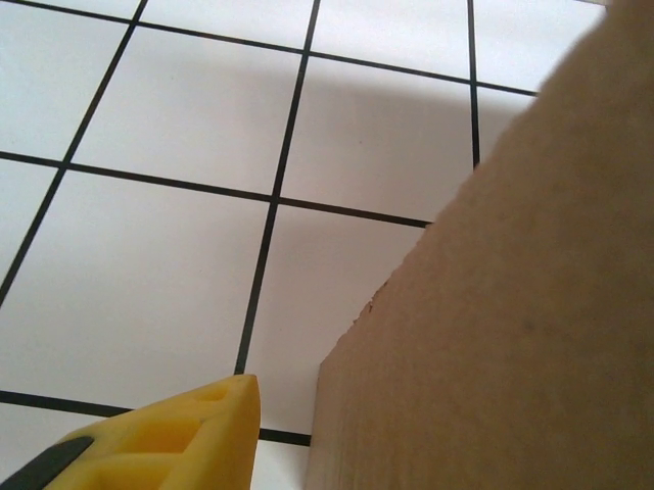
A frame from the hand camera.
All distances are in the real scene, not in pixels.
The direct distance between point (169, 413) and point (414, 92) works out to 21.1 cm.
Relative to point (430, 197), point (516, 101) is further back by 3.3 cm.
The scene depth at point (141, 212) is 18.2 cm.
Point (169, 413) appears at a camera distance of 7.2 cm.
